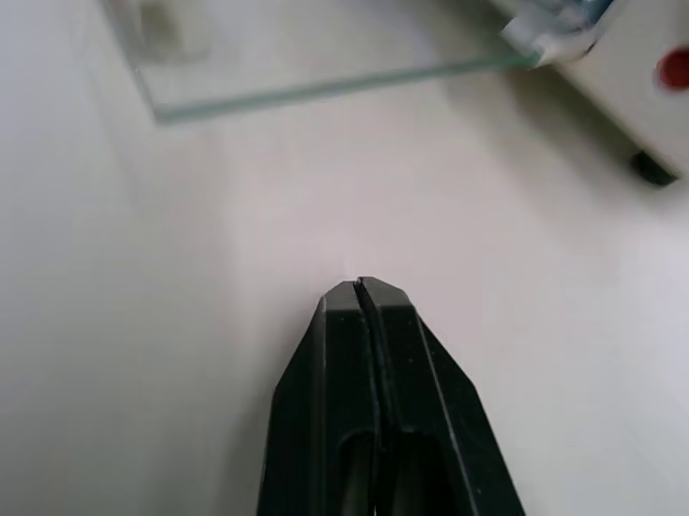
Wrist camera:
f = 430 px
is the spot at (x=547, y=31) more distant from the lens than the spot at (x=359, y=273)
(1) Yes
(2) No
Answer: (1)
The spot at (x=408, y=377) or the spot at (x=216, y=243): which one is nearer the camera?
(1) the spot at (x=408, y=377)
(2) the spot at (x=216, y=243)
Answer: (1)
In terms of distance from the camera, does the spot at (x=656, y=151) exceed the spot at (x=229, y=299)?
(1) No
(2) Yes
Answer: (2)
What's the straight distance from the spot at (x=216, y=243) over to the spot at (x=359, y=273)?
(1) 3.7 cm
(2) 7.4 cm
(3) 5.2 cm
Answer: (1)
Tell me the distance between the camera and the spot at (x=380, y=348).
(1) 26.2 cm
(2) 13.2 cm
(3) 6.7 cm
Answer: (3)
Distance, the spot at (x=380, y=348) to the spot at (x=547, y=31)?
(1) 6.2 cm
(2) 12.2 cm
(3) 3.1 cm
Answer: (2)
